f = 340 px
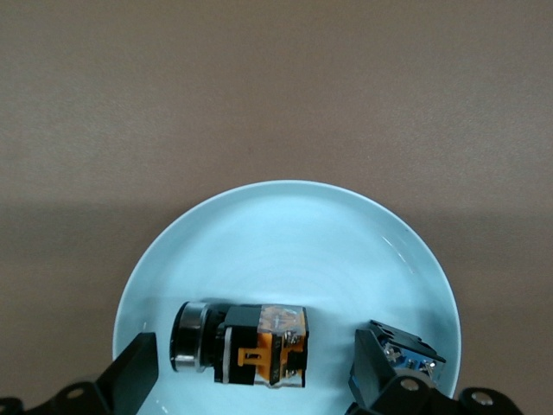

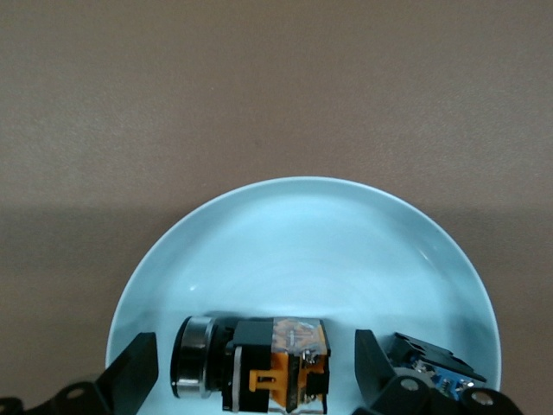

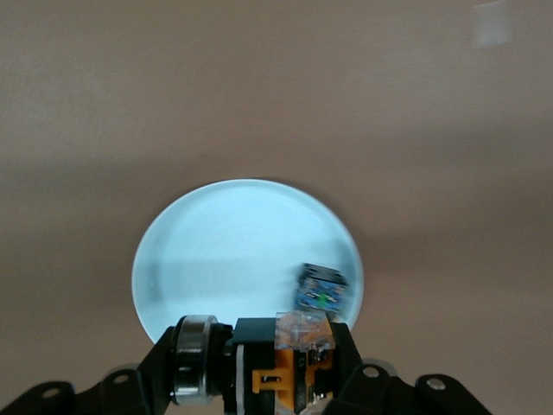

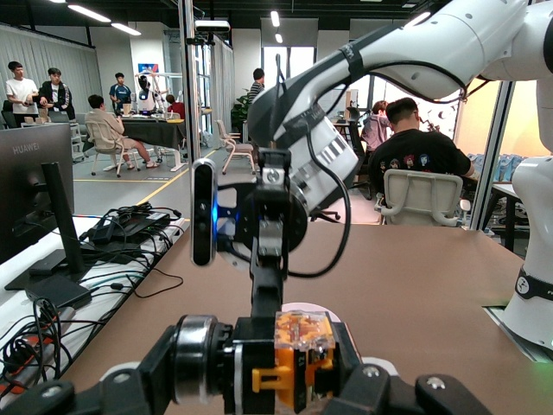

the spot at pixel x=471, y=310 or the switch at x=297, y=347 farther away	the spot at pixel x=471, y=310
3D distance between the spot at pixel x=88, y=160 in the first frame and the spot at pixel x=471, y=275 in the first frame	22.7 cm
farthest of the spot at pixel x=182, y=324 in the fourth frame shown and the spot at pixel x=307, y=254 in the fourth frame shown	the spot at pixel x=307, y=254 in the fourth frame shown
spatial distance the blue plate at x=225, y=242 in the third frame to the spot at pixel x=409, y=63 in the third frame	19.7 cm
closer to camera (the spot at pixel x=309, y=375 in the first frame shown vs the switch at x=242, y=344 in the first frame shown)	the switch at x=242, y=344 in the first frame shown
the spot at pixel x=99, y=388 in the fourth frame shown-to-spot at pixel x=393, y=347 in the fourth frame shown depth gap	62.8 cm
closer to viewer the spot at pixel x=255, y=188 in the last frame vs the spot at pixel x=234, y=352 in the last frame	the spot at pixel x=234, y=352 in the last frame
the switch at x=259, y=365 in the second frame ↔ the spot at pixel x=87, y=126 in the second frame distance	13.8 cm
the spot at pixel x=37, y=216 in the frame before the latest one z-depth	26.4 cm
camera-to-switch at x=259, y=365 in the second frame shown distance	13.6 cm
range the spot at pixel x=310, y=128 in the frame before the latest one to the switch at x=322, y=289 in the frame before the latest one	12.5 cm
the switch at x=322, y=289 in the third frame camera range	26.2 cm
